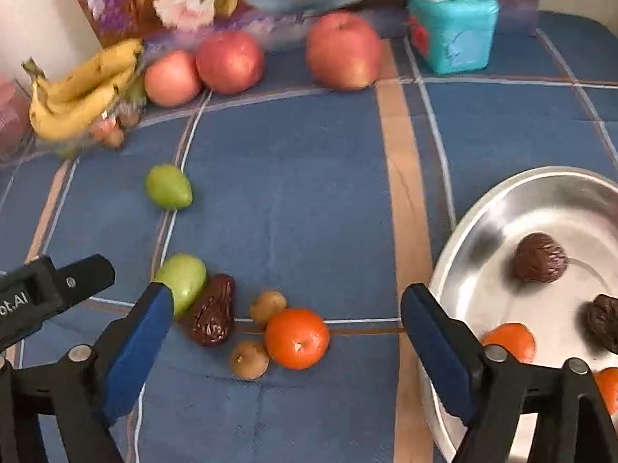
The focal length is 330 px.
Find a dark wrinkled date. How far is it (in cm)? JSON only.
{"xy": [207, 324], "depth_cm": 20.4}
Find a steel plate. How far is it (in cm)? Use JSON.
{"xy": [528, 201], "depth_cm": 18.6}
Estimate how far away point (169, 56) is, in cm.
34.5
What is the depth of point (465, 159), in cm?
23.1
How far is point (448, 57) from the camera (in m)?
0.269
